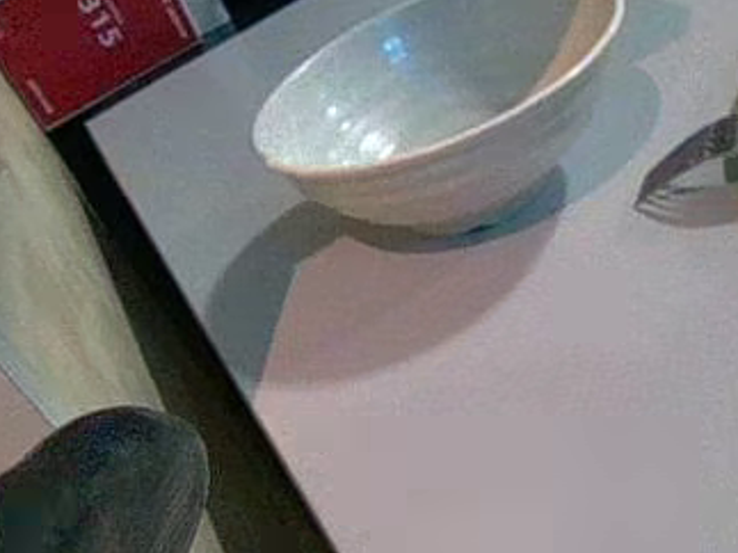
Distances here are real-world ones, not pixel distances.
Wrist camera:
the spot at pixel (496, 97) / the spot at pixel (346, 311) distance ... 12.9 cm
the spot at pixel (209, 227) depth value ... 49.9 cm
the spot at pixel (430, 341) to the spot at pixel (46, 51) dist ... 52.7 cm
measured distance the spot at pixel (113, 149) to the spot at pixel (209, 227) ... 19.1 cm
